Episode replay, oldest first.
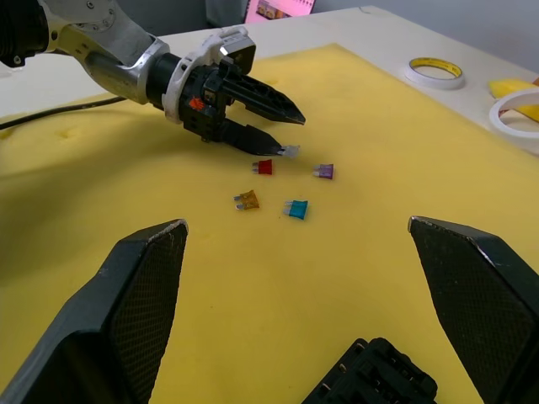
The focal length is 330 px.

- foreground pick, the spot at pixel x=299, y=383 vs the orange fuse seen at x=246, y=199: the spot at pixel x=299, y=383
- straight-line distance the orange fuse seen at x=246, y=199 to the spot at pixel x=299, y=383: 0.14 m
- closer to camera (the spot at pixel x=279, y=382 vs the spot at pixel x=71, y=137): the spot at pixel x=279, y=382
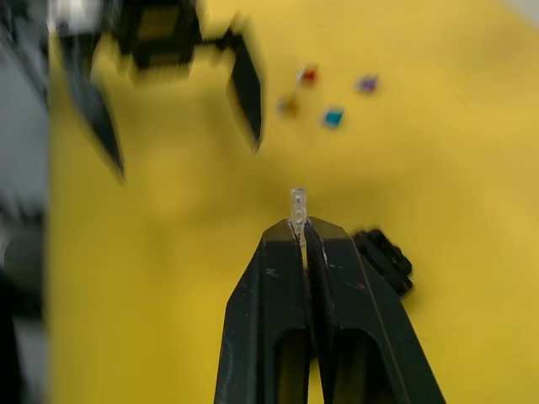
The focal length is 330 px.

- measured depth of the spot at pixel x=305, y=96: 0.32 m
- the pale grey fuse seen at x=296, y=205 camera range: 0.10 m
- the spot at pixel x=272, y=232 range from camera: 0.08 m
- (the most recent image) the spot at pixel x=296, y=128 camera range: 0.29 m
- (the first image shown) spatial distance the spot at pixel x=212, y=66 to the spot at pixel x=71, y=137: 0.16 m
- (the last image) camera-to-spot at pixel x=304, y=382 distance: 0.06 m
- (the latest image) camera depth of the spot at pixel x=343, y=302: 0.06 m
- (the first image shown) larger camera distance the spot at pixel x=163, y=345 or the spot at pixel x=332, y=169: the spot at pixel x=332, y=169
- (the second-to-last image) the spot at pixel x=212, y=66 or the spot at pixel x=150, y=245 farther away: the spot at pixel x=212, y=66
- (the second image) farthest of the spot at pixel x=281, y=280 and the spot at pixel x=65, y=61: the spot at pixel x=65, y=61
